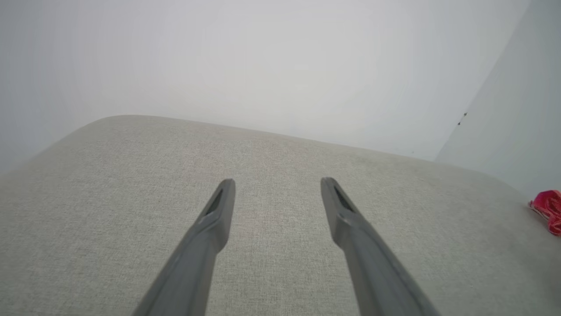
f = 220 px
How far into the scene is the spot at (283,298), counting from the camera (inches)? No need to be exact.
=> ~8 inches
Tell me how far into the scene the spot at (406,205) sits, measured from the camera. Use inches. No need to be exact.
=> ~14 inches
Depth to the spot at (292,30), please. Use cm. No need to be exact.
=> ~56 centimeters
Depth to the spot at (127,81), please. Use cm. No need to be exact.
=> ~59 centimeters
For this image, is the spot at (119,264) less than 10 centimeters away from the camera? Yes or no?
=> no
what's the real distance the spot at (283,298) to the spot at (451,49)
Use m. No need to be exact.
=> ~0.79 meters
